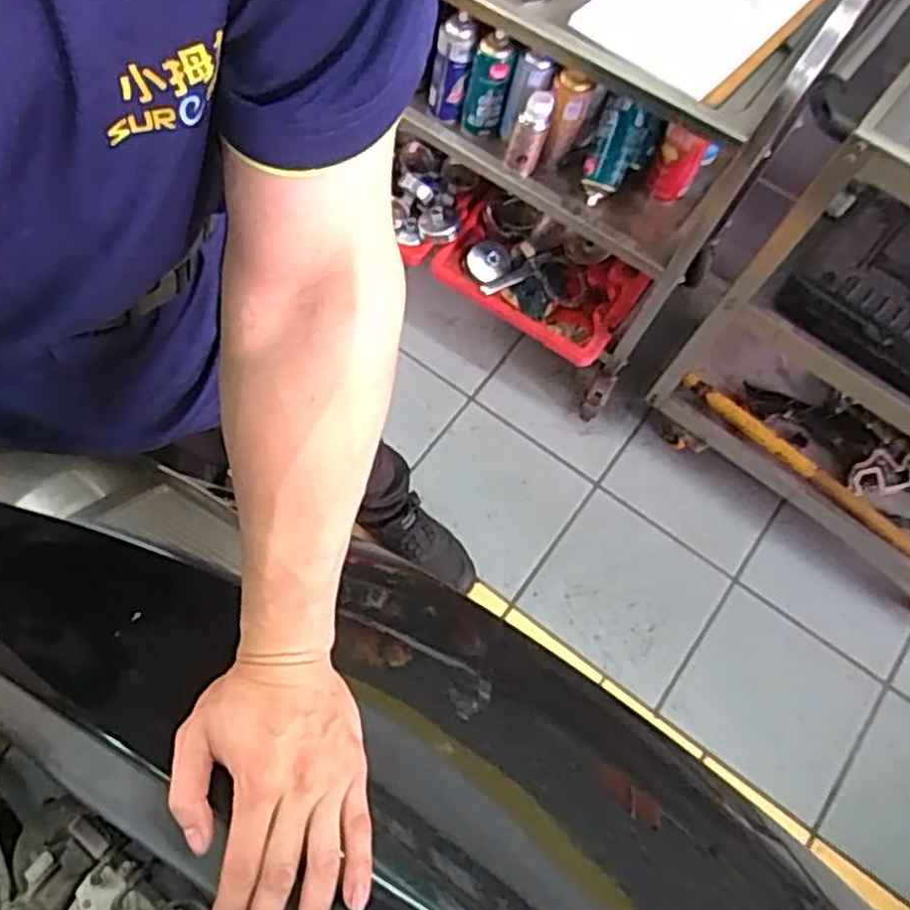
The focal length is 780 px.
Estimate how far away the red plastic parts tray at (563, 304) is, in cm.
149.9
